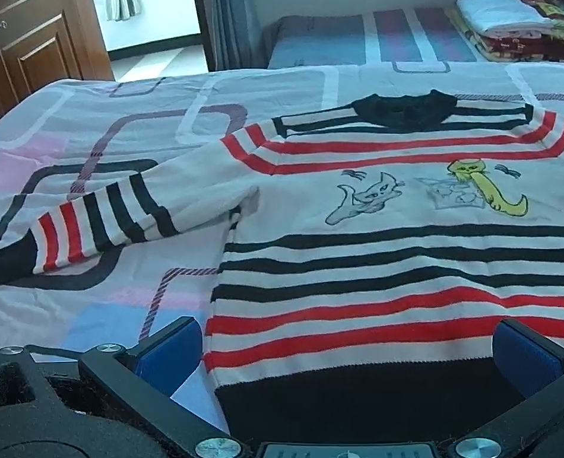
What's the camera's distance to the spot at (378, 59) in millimeters? Leave out the unit.
1539

Which is closer to where the photo was taken from, the spot at (209, 307) or the spot at (194, 65)?
spot at (209, 307)

How far is the spot at (209, 307) located from the spot at (371, 160) in millimeters? Leave out the unit.
277

